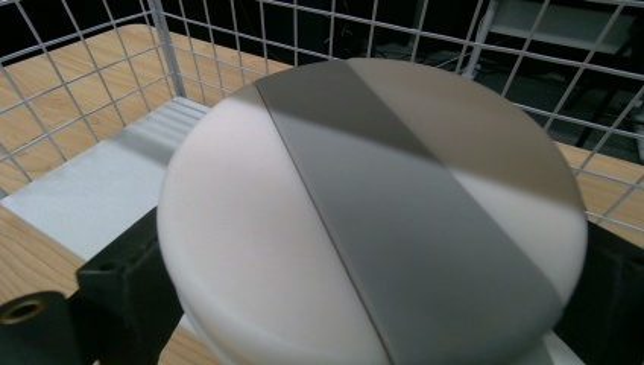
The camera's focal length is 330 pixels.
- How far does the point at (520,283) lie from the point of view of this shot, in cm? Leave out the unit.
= 5.5
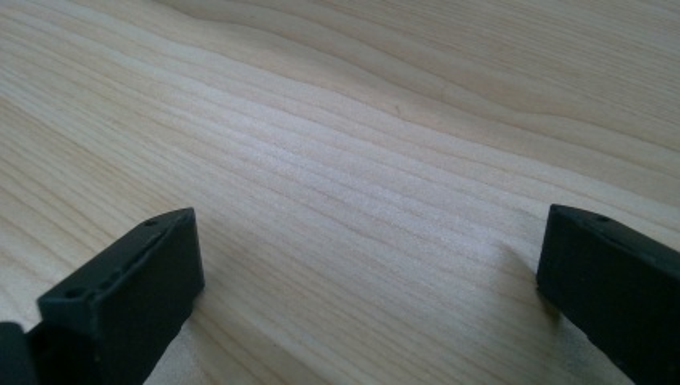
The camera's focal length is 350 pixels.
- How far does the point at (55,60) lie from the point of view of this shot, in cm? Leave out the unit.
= 13.4
